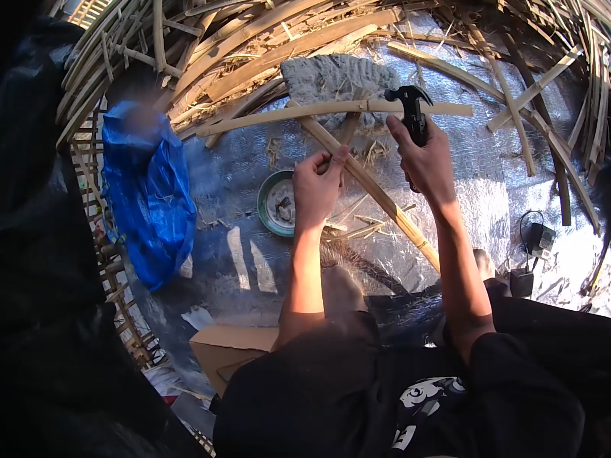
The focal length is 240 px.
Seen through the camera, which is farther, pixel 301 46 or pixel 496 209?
pixel 301 46

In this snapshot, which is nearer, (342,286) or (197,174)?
(342,286)

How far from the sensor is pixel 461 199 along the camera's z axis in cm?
39.1

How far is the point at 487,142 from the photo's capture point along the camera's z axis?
1.162 feet

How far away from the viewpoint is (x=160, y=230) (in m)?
0.490

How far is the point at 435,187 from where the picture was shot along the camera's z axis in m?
0.259

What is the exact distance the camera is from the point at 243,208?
1.738ft

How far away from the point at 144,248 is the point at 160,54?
1.744 feet

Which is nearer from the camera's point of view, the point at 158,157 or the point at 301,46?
the point at 301,46

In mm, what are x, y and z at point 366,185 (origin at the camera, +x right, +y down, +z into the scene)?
(97, -70, 360)

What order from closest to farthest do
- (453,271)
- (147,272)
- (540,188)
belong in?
(453,271)
(540,188)
(147,272)

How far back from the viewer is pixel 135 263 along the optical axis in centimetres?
63.1

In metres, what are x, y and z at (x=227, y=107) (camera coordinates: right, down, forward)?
(-0.204, -0.301, 0.511)

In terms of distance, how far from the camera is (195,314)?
24.24 inches

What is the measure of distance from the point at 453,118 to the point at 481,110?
0.270ft

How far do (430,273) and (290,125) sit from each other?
432 mm

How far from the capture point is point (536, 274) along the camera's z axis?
14.79 inches

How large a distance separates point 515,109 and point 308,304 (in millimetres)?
575

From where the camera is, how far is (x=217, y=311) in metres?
0.598

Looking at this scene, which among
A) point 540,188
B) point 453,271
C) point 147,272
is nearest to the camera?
point 453,271

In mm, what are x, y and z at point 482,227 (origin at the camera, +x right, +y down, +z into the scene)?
(369, -2, 390)

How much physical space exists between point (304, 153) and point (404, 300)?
386mm

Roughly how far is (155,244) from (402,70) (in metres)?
0.742
